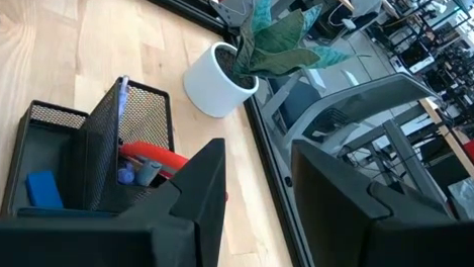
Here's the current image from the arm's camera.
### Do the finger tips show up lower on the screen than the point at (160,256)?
No.

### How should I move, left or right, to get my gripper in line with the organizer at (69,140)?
Left.

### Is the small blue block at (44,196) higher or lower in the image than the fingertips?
Lower.

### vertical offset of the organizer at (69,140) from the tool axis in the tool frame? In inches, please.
3.9 in down.

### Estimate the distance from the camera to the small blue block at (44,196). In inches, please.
10.8 in.

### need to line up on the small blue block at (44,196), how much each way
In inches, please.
6.4 in to the left; 4.8 in down.

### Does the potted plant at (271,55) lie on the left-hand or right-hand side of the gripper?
Right.

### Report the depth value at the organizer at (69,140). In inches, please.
12.7 in.

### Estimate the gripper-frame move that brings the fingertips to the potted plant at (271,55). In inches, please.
1.9 in to the right; 1.6 in down; 11.9 in forward.

